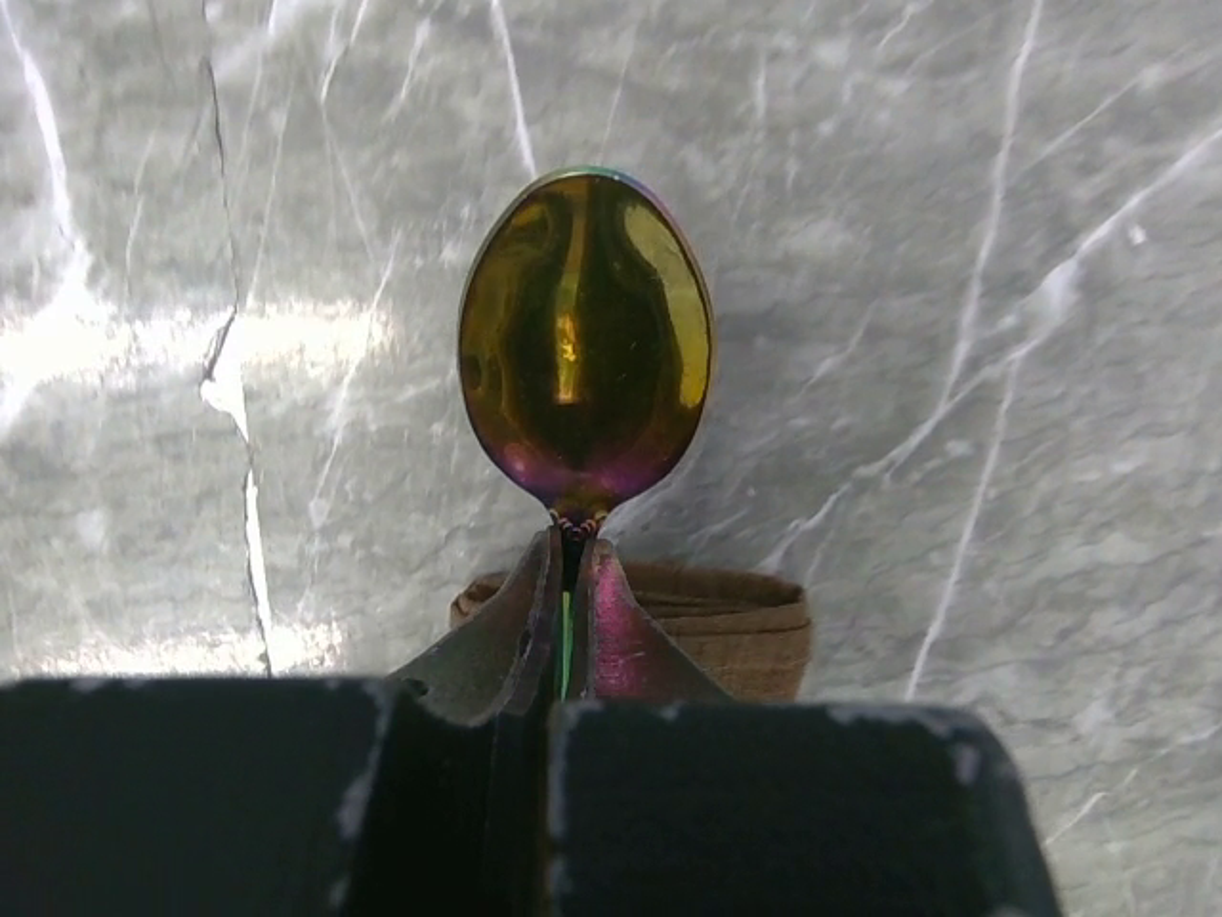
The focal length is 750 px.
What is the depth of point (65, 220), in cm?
17.4
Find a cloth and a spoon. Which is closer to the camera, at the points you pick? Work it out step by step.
Cloth: at (745, 625), depth ≈ 18.8 cm
Spoon: at (587, 323), depth ≈ 12.5 cm
Comparison: 12.5 < 18.8
Closer to the camera: spoon
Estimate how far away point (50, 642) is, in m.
0.186
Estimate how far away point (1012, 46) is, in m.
0.208
